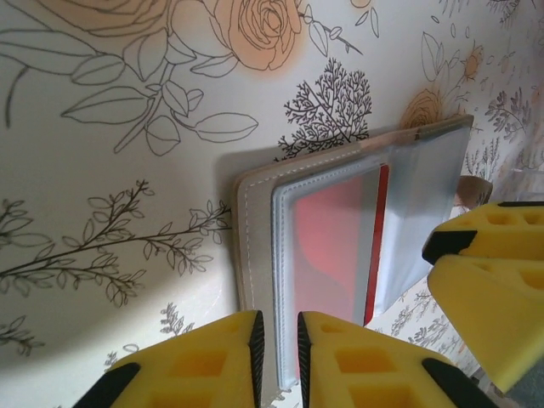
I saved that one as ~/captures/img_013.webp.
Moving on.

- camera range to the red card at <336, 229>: 5 inches.
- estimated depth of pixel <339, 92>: 5 inches.
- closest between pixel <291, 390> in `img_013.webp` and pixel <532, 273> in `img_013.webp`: Pixel <532, 273> in `img_013.webp`.
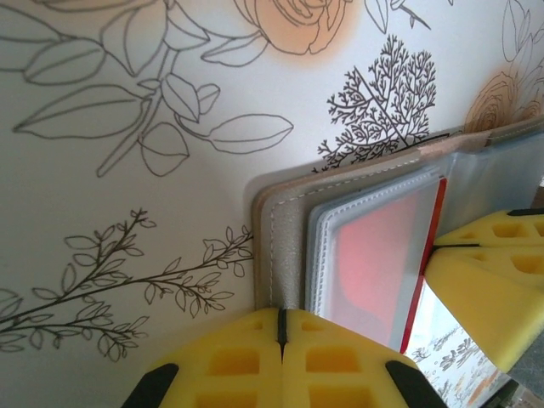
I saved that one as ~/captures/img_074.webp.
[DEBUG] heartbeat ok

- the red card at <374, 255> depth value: 4 inches.
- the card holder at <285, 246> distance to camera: 3 inches.
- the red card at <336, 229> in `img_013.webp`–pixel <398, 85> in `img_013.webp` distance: 3 inches.
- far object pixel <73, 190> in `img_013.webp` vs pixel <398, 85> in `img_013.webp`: Pixel <398, 85> in `img_013.webp`.
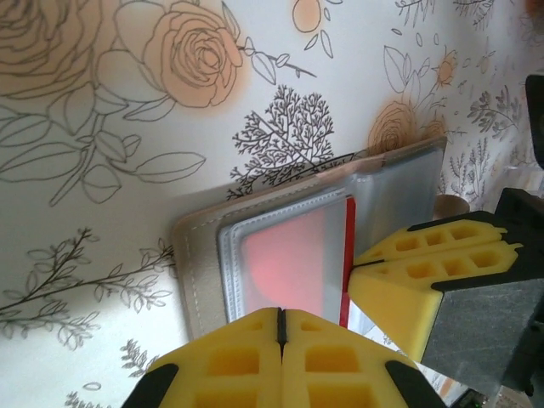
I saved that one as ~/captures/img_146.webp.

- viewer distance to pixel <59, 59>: 3 inches.
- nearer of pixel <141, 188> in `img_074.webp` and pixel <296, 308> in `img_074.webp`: Pixel <141, 188> in `img_074.webp`.
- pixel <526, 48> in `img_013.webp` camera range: 9 inches.
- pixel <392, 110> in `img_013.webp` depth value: 6 inches.
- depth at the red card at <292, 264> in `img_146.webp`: 5 inches.
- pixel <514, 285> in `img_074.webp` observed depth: 4 inches.
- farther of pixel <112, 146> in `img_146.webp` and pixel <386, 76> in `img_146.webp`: Pixel <386, 76> in `img_146.webp`.
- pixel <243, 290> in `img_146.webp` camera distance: 4 inches.
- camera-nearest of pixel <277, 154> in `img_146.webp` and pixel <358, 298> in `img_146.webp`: Pixel <277, 154> in `img_146.webp`.
